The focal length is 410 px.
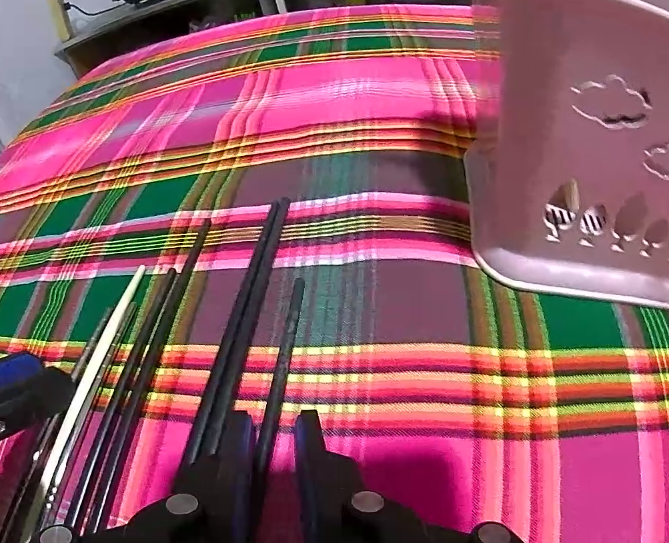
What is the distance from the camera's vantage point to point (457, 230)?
0.169 m

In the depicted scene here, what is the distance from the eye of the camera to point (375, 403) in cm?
12.5

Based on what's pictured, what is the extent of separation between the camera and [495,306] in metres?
0.142

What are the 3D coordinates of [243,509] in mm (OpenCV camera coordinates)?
(-17, 48, 71)

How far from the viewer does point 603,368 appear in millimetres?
121

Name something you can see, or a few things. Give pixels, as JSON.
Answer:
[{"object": "pink utensil holder", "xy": [621, 155]}]

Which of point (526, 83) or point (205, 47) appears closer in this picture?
point (526, 83)

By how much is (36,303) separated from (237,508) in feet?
0.593

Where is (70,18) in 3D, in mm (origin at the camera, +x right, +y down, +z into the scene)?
(-854, -932, 1009)

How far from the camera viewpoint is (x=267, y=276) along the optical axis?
16.5 cm

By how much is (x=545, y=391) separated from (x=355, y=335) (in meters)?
0.070

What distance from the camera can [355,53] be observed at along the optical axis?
1.021ft

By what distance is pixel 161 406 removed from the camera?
133 millimetres

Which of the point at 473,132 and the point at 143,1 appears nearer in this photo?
the point at 473,132

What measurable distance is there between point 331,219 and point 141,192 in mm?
123

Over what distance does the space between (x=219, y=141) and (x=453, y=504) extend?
23.3cm

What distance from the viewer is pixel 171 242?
0.620 feet

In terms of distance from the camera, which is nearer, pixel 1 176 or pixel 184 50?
pixel 1 176
